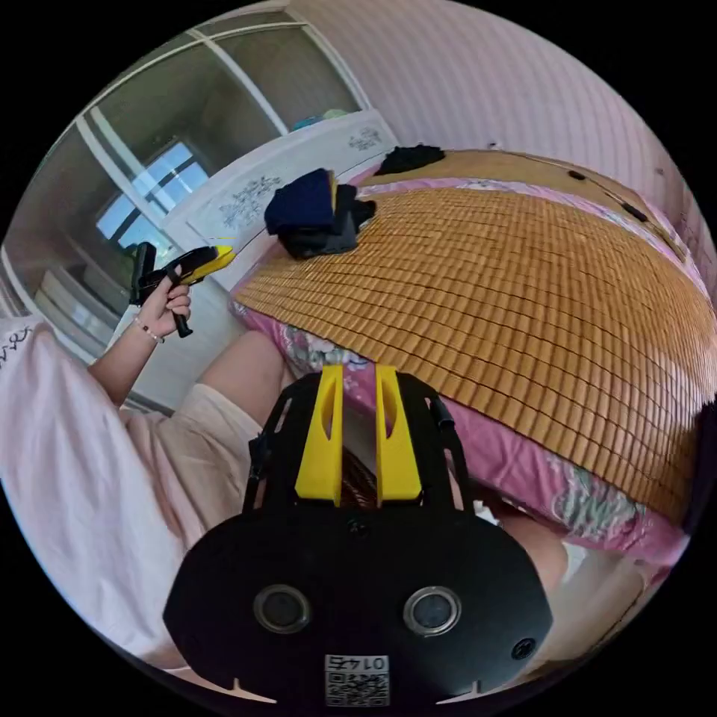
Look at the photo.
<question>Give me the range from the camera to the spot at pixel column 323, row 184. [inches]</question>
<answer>24.1 inches.</answer>
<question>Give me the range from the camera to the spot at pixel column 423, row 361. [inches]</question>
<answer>16.3 inches.</answer>
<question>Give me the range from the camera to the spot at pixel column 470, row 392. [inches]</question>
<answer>13.6 inches.</answer>
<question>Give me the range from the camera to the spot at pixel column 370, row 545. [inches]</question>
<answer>1.6 inches.</answer>
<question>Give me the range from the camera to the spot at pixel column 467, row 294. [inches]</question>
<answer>16.3 inches.</answer>
